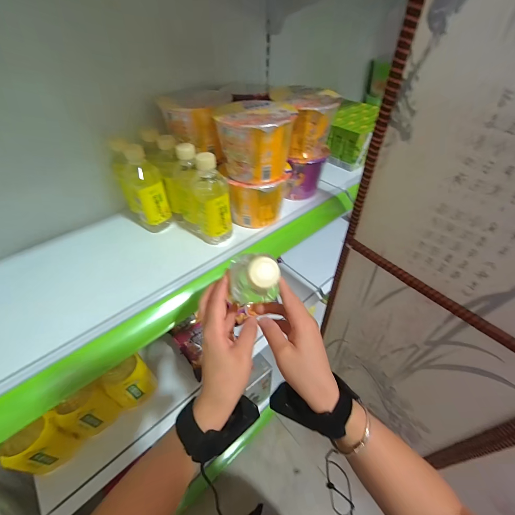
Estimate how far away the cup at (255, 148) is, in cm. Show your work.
Opposite edges: (255, 100), (255, 185)
True span ≈ 15.8 cm
Apparent span = 185 − 100 = 85 px
Focal length ≈ 260 px
Depth = focal length × true span ÷ apparent span = 260 × 15.8 ÷ 85 = 48.3 cm
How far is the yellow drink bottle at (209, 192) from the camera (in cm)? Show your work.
Opposite edges: (205, 151), (216, 244)
True span ≈ 17.5 cm
Apparent span = √((216 − 205)² + (244 − 151)²) = 94 px
Depth = focal length × true span ÷ apparent span = 260 × 17.5 ÷ 94 = 48.4 cm
